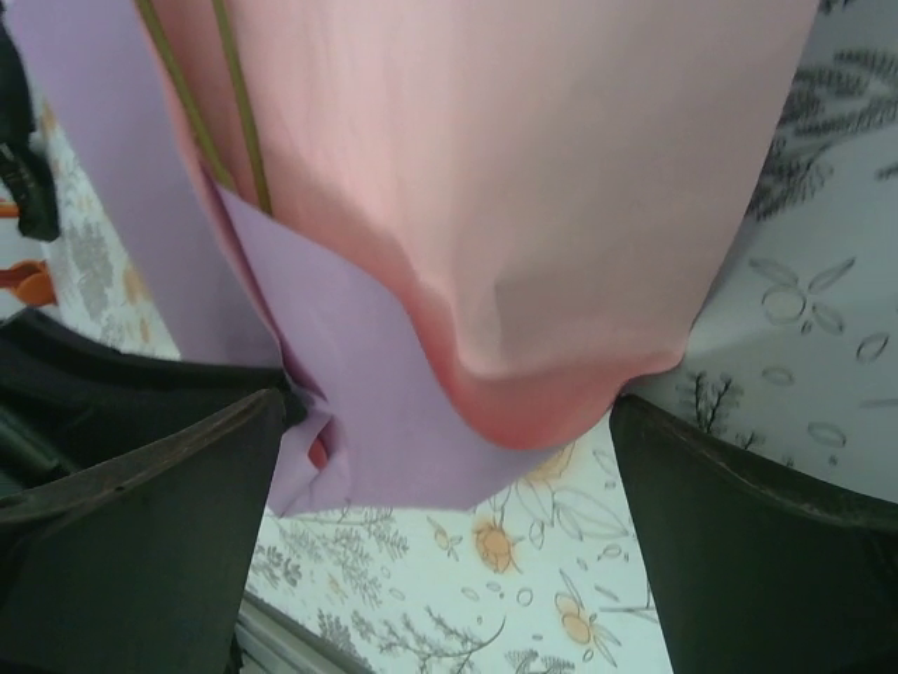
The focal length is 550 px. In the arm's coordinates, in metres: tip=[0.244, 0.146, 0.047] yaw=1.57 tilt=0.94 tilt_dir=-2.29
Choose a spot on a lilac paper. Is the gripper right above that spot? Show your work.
Lilac paper: pixel (403, 450)
Going straight down, the gripper lands at: (506, 381)
Error right in the image ≈ -0.045 m
Error up in the image ≈ -0.039 m
Image right, in the arm's axes = (cos(yaw), sin(yaw)) = (cos(1.57), sin(1.57)) = (0.001, 1.000)
Image up, in the arm's axes = (-sin(yaw), cos(yaw)) = (-1.000, 0.001)
Move = error right * image right + error up * image up = -0.045 * (0.001, 1.000) + (-0.039) * (-1.000, 0.001) = (0.039, -0.045) m
New position = tip + move = (0.244, 0.146) + (0.039, -0.045) = (0.283, 0.101) m
Distance to move = sqrt(0.039^2 + (-0.045)^2) = 0.060 m
Lined up (within 0.02 m)? 0.060 >= 0.02, so no
